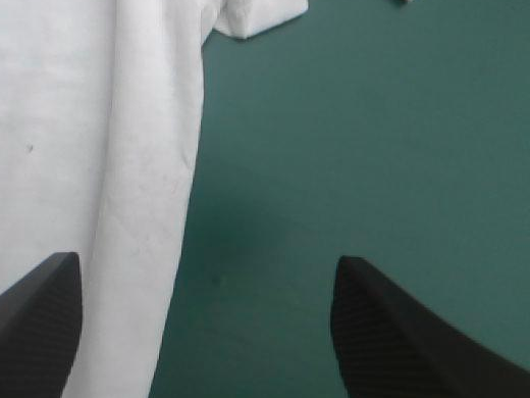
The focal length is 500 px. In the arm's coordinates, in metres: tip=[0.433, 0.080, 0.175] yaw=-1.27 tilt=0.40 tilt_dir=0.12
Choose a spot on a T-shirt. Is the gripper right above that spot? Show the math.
T-shirt: at (42, 90)
Spot straight below the gripper: (188, 239)
Offset right in the image: about -0.062 m
Offset up in the image: about 0.061 m
Image right, in the arm's axes = (cos(yaw), sin(yaw)) = (cos(-1.27), sin(-1.27)) = (0.296, -0.955)
Image up, in the arm's axes = (-sin(yaw), cos(yaw)) = (0.955, 0.296)
Move = offset right * image right + offset up * image up = -0.062 * (0.296, -0.955) + 0.061 * (0.955, 0.296) = (0.040, 0.077) m
Target = tip + move = (0.433, 0.080) + (0.040, 0.077) = (0.473, 0.157) m
Distance to move = sqrt(0.040^2 + 0.077^2) = 0.087 m
Lined up (within 0.02 m)? 0.087 >= 0.02, so no
